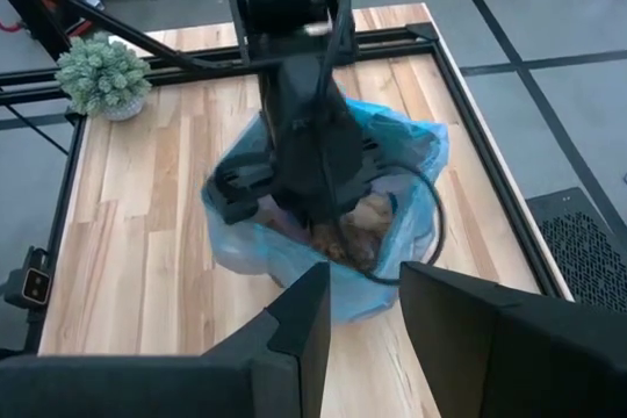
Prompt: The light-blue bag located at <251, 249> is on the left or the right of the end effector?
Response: left

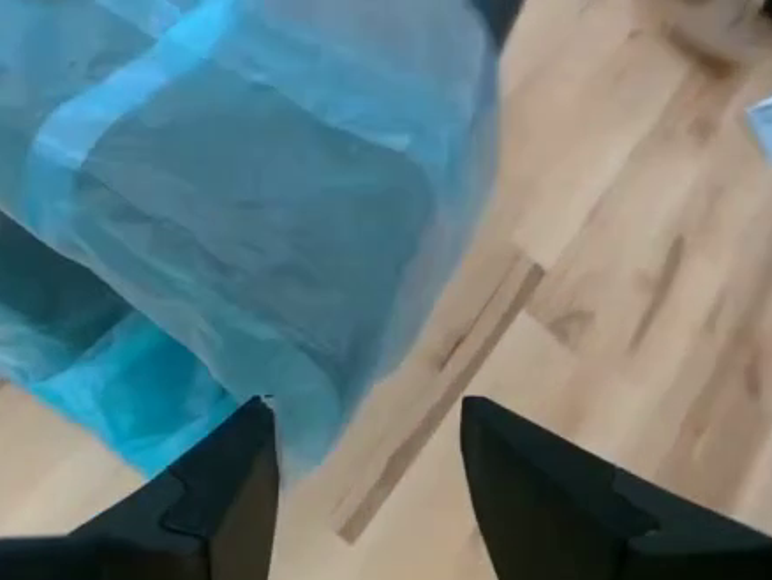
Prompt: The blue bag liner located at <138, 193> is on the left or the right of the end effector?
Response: left

